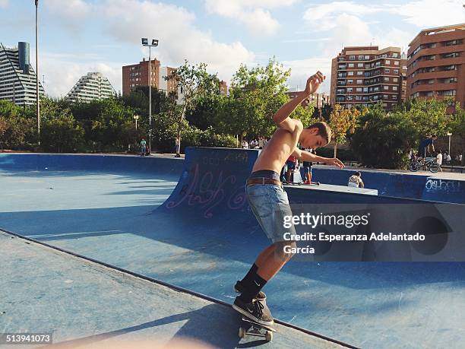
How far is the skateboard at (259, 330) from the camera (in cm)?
291.4
